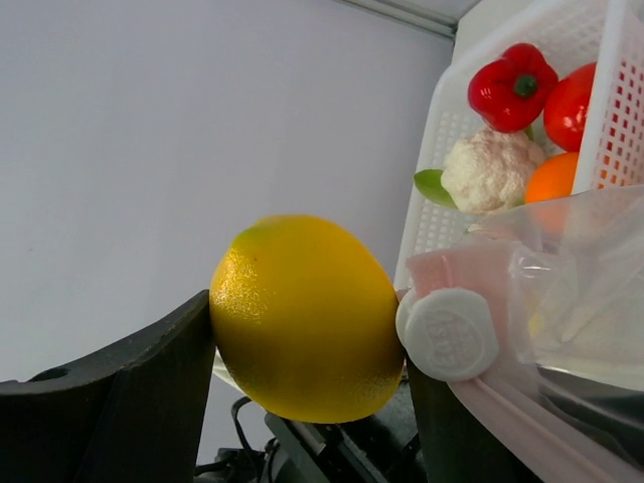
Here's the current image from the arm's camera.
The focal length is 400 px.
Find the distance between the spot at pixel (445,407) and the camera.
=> The depth is 10.0 centimetres.
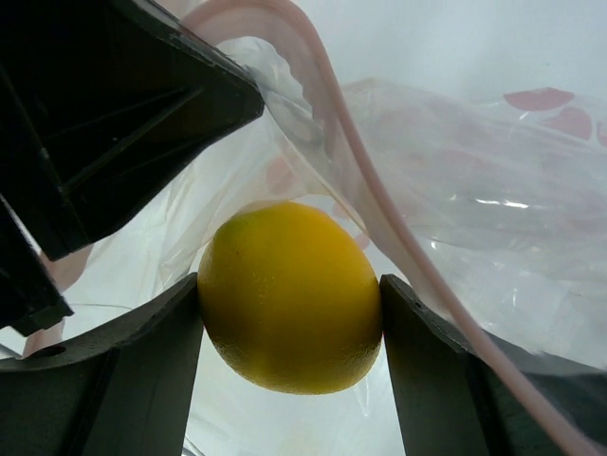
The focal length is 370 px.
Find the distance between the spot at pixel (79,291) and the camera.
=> The depth is 33.5 centimetres.
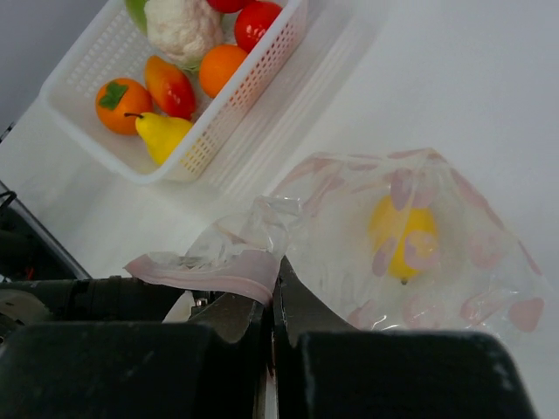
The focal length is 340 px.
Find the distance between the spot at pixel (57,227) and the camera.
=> The depth is 52.1 centimetres.
